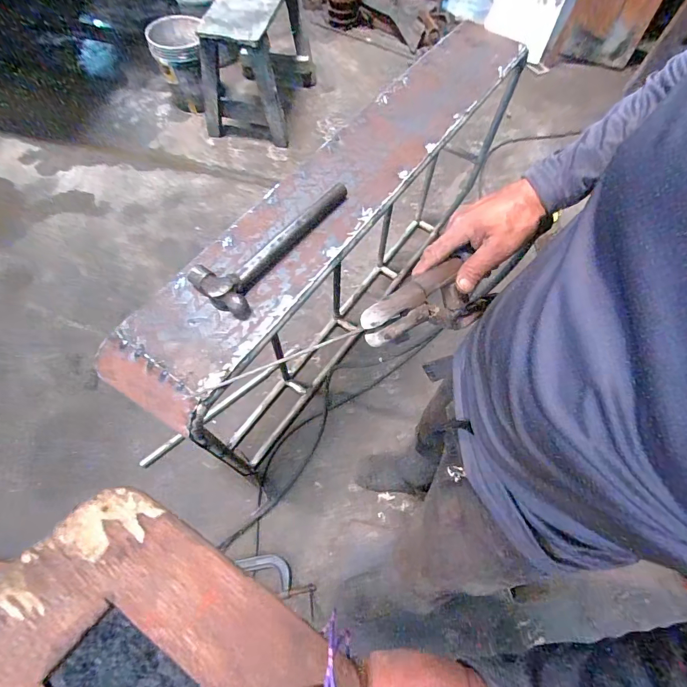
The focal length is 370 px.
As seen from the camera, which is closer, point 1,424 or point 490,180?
point 1,424

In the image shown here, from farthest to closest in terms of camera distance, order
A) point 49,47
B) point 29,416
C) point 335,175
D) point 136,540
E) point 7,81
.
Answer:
1. point 49,47
2. point 7,81
3. point 29,416
4. point 335,175
5. point 136,540

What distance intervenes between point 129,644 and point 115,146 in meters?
2.268

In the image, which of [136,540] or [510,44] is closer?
[136,540]

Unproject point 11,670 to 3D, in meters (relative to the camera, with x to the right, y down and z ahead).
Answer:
(-0.166, 0.164, 0.186)

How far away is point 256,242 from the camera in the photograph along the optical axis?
66.4 cm

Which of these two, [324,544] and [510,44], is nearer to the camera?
[510,44]

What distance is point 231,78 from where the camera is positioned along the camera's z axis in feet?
6.744

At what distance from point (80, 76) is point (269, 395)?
6.991 ft

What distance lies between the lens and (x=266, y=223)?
2.234ft

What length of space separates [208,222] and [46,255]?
0.686m

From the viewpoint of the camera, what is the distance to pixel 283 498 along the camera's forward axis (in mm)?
1211

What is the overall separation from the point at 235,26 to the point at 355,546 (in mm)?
2044

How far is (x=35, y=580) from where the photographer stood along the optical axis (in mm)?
211

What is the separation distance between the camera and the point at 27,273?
1545mm

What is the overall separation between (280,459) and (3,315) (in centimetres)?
121.5

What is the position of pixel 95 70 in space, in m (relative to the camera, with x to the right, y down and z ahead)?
(-1.383, -1.524, 2.074)

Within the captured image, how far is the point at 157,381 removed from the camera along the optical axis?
54.9cm

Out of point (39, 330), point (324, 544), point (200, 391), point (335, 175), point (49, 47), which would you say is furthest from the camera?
point (49, 47)

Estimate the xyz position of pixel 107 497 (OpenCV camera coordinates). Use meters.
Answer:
(-0.158, 0.103, 0.248)

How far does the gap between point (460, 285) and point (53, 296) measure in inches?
68.49

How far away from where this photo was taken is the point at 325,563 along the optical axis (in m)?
1.132

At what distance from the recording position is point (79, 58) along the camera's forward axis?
2042mm
